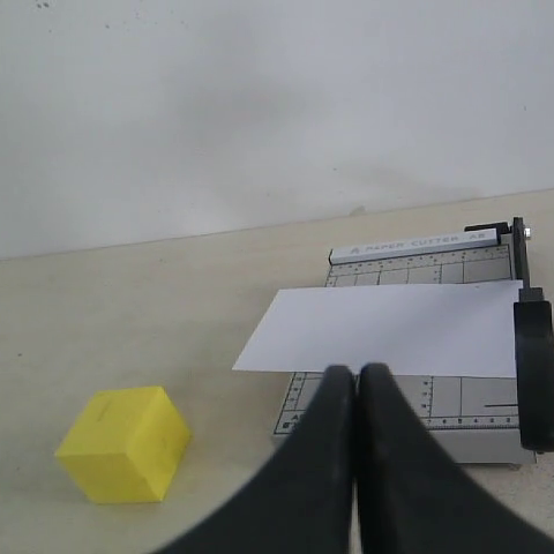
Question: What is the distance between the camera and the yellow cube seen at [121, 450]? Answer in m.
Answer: I'd estimate 0.401 meters.

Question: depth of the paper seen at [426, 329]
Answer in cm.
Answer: About 44.9 centimeters.

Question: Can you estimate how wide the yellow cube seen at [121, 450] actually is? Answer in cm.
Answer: It measures about 8.4 centimeters.

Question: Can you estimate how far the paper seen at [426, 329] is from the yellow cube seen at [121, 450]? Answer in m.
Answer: The distance is about 0.237 meters.

